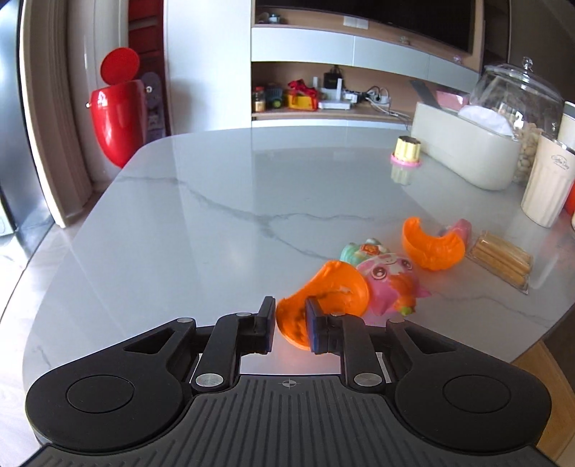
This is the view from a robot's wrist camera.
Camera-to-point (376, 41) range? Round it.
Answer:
1.18 m
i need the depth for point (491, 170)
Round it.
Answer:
0.33 m
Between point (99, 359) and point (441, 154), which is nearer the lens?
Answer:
Point (99, 359)
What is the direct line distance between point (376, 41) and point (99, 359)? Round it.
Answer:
1.72 m
